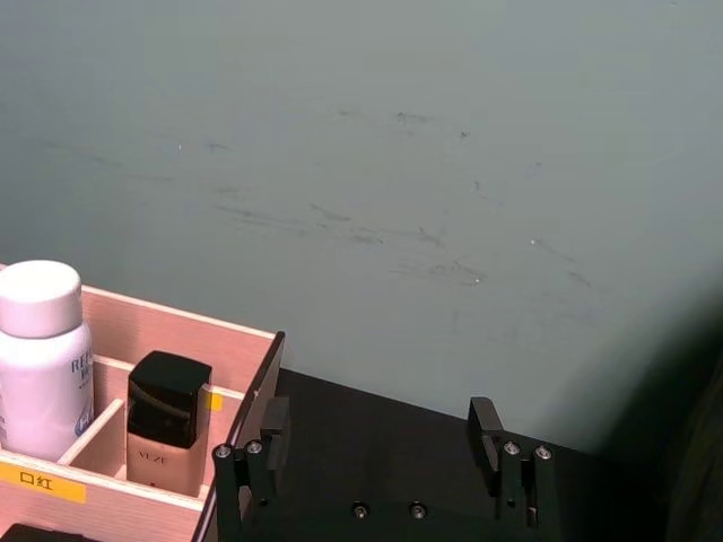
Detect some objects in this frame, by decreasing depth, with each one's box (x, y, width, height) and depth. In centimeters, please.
- foundation bottle with black cap: [127, 351, 84, 146]; 23.3 cm
- white bottle: [0, 261, 94, 200]; 21.5 cm

